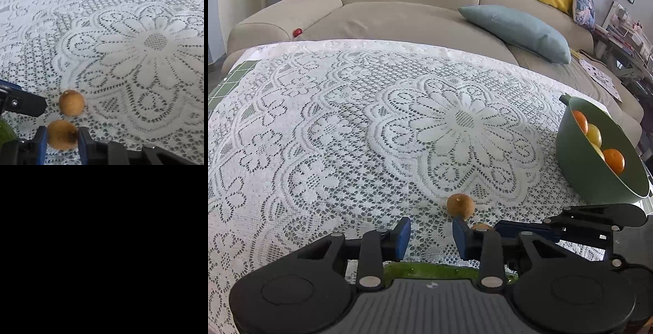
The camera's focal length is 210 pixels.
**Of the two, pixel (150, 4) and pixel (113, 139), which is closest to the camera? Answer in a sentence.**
Pixel (113, 139) sits closer.

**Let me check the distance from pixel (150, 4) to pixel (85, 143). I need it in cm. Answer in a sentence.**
That's roughly 30.8 centimeters.

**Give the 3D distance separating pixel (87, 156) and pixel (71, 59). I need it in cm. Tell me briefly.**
approx 17.7 centimeters

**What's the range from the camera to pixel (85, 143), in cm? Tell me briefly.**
10.5 centimeters or so.

